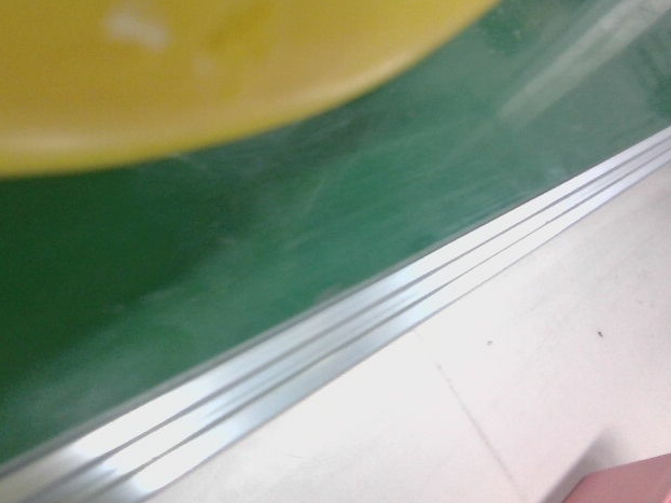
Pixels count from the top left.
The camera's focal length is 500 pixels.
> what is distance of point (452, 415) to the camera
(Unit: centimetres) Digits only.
40.5
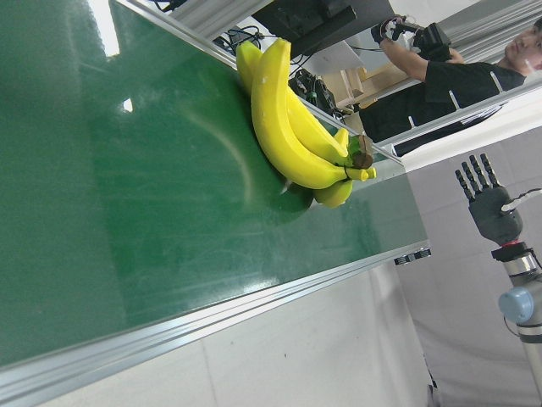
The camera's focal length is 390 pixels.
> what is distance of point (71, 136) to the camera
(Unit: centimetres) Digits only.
23.1
